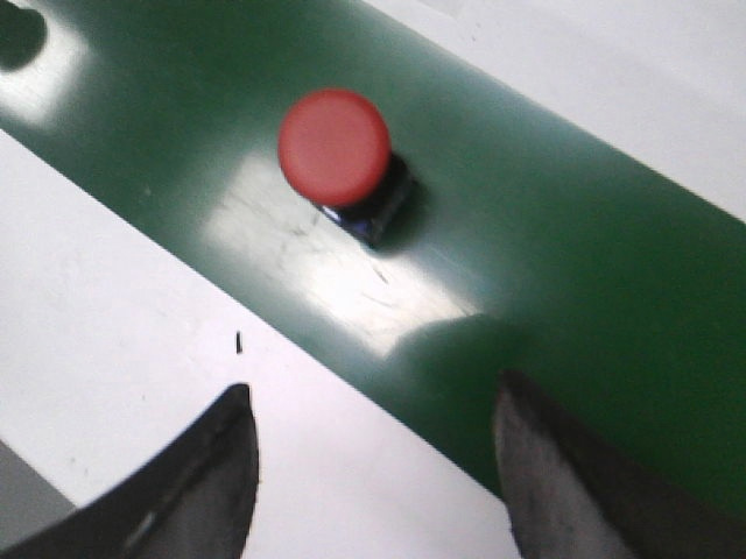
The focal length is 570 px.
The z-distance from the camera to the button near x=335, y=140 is 0.146 m.
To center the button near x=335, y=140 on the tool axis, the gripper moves 0.012 m left and 0.049 m up.
